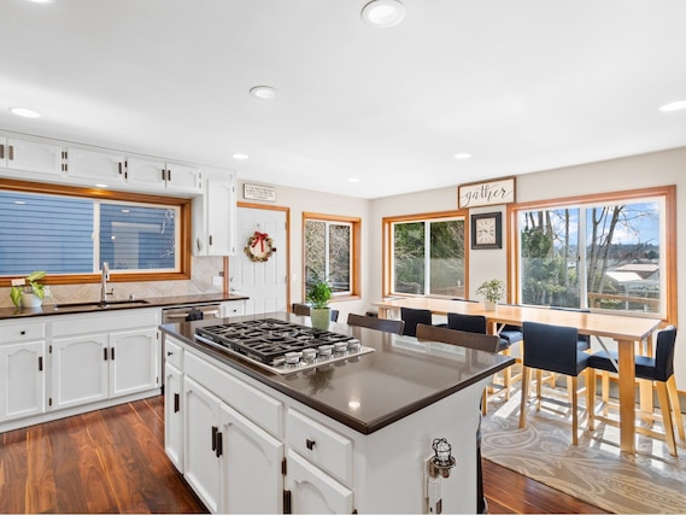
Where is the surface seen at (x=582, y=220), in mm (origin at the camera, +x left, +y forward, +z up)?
(-2812, 4435, 439)

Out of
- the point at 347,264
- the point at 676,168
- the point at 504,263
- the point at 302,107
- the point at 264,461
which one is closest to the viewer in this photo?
the point at 264,461

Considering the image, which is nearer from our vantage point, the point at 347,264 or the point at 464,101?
the point at 464,101

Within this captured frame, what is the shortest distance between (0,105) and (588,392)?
4.95 metres

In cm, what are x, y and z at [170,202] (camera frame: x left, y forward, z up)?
(207, 431, 66)

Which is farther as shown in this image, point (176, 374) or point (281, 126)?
point (281, 126)

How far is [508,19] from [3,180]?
4.13 meters

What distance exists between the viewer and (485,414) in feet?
10.6

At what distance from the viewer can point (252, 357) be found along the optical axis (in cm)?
159

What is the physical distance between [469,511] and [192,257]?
3.88 metres

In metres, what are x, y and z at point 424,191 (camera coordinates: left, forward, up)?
(-1.28, 5.86, 1.05)

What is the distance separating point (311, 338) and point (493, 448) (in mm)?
1763

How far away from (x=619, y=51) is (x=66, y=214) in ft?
15.1

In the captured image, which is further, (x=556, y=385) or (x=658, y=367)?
(x=556, y=385)

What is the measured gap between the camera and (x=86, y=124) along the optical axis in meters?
2.84

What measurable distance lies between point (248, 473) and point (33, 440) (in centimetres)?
232

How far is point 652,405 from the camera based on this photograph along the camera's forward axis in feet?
10.4

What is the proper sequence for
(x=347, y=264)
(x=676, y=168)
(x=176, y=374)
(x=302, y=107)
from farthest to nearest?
(x=347, y=264)
(x=676, y=168)
(x=302, y=107)
(x=176, y=374)

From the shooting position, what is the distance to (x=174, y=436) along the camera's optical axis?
7.31 ft

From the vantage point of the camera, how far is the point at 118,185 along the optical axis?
3.58m

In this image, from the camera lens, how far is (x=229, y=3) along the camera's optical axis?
5.06 ft

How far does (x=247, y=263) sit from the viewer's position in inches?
198

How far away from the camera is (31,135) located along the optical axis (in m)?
3.05
